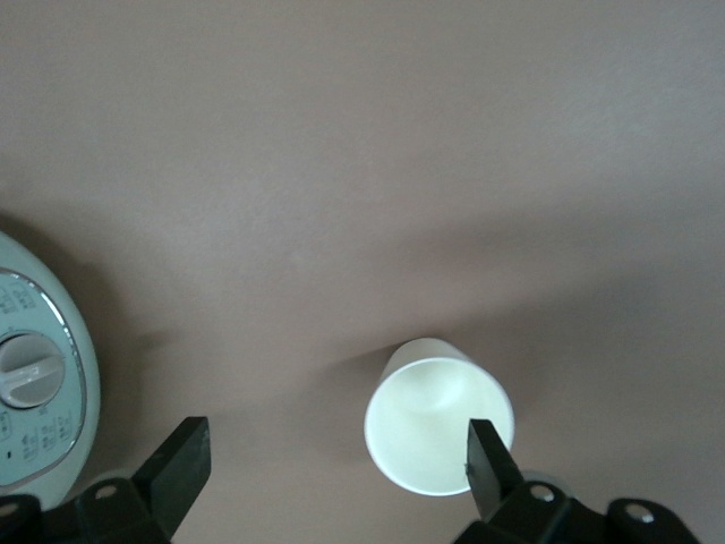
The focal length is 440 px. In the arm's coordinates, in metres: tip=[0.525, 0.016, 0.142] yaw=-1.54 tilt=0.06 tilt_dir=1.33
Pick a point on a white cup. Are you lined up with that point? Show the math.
White cup: pixel (434, 390)
Going straight down, the gripper lands at: (363, 349)
Error right in the picture: about 0.049 m
Error up in the picture: about -0.029 m
Picture right, in the arm's axes = (cos(yaw), sin(yaw)) = (cos(-1.54), sin(-1.54)) = (0.031, -1.000)
Picture up, in the arm's axes = (-sin(yaw), cos(yaw)) = (1.000, 0.031)
Move = error right * picture right + error up * picture up = 0.049 * (0.031, -1.000) + (-0.029) * (1.000, 0.031) = (-0.027, -0.050) m
Target = tip + move = (0.525, 0.016) + (-0.027, -0.050) = (0.498, -0.034) m
Length of the move = sqrt((-0.027)^2 + (-0.050)^2) = 0.057 m
Lined up (within 0.02 m)? 0.057 >= 0.02, so no
